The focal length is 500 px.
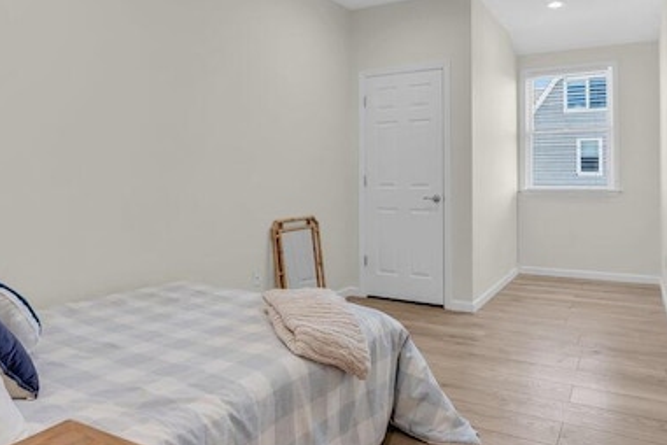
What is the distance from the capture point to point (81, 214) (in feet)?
8.34

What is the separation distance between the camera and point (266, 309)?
2.25m

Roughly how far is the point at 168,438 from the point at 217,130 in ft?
7.51

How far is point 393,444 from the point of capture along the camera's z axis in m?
2.25

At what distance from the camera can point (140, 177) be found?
281 cm

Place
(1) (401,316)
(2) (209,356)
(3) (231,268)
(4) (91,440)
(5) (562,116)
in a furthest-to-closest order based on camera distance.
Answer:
(5) (562,116), (1) (401,316), (3) (231,268), (2) (209,356), (4) (91,440)

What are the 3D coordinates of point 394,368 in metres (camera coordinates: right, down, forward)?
(0.27, 0.62, 2.23)

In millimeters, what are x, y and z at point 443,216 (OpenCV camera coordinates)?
(960, -66, 4279)

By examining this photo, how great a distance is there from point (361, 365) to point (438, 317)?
236 cm

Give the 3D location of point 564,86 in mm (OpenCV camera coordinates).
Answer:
(2727, -1604, 5611)

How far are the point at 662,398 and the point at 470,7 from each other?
3099 millimetres

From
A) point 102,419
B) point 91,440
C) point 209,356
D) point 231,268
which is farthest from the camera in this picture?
point 231,268

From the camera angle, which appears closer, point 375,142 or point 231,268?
point 231,268

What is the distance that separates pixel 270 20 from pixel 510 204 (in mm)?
3378

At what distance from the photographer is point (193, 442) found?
1376mm

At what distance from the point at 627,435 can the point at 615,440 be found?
9 cm

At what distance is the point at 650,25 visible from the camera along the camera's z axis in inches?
182

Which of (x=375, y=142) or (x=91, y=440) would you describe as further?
(x=375, y=142)

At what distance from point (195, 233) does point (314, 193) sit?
131 cm

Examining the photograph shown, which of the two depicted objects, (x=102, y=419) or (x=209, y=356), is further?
(x=209, y=356)

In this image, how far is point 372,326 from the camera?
2091 mm

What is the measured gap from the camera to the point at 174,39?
2.91 metres

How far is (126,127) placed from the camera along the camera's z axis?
8.89 feet
